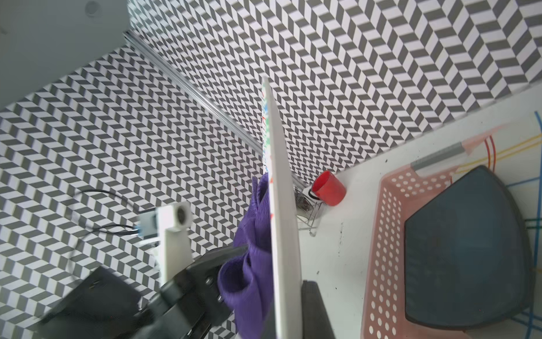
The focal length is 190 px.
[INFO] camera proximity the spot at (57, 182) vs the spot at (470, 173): spot at (470, 173)
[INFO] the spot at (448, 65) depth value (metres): 0.389
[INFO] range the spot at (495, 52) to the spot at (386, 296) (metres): 0.453
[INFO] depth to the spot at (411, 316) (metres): 0.258
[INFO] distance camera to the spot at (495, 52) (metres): 0.344
